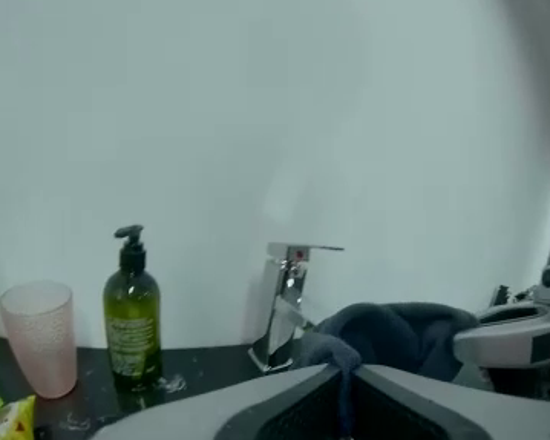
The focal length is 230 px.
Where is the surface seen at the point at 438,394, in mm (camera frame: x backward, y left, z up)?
(-52, -54, -60)

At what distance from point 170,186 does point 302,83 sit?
23.9cm

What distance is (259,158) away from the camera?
0.333 metres

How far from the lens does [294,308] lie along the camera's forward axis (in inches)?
10.21

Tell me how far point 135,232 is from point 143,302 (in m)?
0.068

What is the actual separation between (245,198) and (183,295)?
15.8 cm

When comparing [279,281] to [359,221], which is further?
[359,221]

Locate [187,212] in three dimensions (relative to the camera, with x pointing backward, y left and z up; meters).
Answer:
(-0.308, 0.113, 0.011)

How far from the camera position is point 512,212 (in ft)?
2.493

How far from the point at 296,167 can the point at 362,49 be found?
0.265 metres

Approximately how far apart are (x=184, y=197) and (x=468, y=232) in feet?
2.587

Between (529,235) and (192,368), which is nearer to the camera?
(192,368)

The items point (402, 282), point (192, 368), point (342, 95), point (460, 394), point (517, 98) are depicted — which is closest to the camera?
point (460, 394)

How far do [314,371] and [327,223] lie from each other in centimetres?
31.2

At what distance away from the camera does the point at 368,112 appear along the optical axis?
0.388 m

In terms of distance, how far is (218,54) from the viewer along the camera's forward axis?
0.954 ft

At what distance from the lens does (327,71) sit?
0.350 metres

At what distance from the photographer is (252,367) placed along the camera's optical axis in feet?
0.938

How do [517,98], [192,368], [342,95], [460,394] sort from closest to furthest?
1. [460,394]
2. [192,368]
3. [342,95]
4. [517,98]

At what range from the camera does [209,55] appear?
0.287 meters

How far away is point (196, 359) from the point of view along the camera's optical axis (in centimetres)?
28.4

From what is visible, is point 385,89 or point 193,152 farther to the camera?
point 385,89

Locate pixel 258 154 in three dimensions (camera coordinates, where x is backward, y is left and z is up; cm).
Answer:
(-33.1, 2.5, 9.2)
